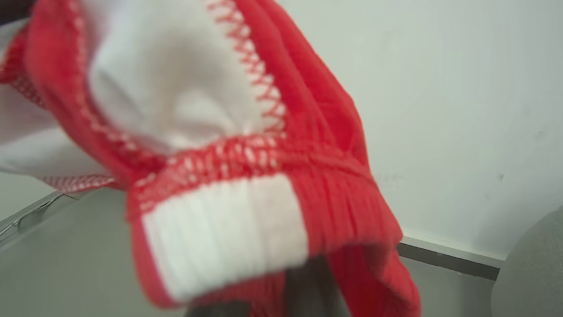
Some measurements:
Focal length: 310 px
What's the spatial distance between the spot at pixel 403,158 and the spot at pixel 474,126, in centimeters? 13.1 cm
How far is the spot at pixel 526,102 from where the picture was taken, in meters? 0.474 m
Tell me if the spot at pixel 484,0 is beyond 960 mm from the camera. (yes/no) no
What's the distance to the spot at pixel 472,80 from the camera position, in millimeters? 496 mm
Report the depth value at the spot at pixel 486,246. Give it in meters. 0.600 m
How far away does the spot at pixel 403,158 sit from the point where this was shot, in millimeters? 599 mm
